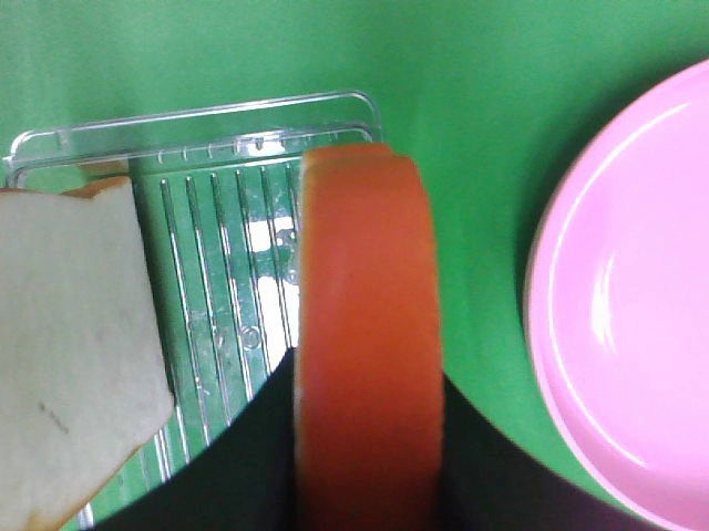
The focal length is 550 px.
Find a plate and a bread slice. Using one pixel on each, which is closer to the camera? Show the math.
Plate: pixel (616, 320), depth ≈ 24.7 cm
Bread slice: pixel (84, 393), depth ≈ 18.2 cm
Comparison: 18.2 < 24.7
Closer: bread slice
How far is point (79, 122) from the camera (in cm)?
23.7
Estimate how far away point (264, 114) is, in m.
0.238
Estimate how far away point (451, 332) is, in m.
0.252
